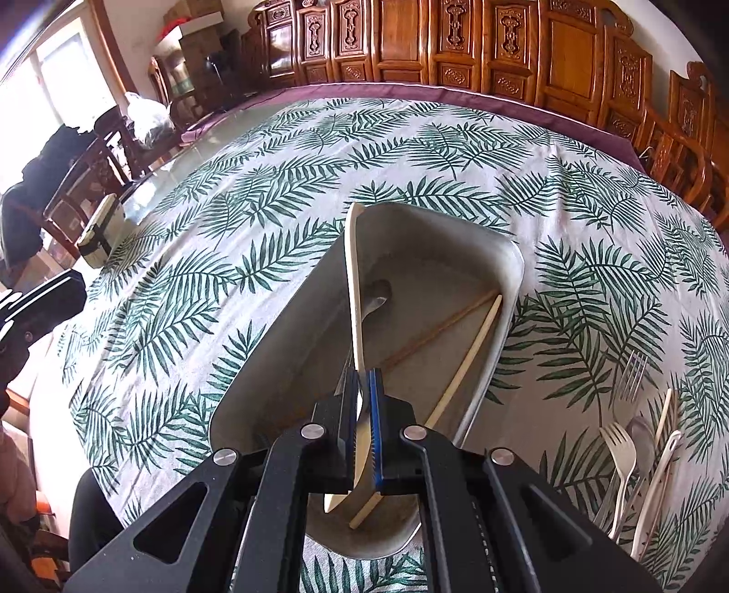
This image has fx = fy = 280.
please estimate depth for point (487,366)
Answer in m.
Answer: 0.164
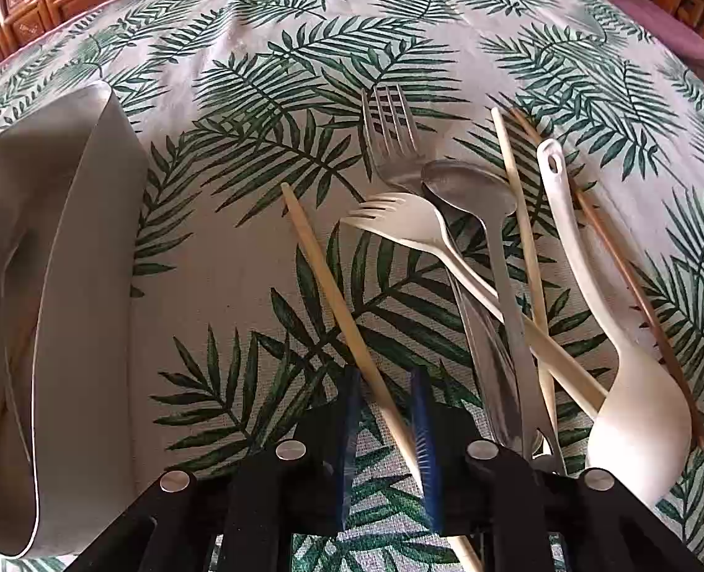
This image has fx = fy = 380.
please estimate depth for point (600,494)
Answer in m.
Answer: 0.057
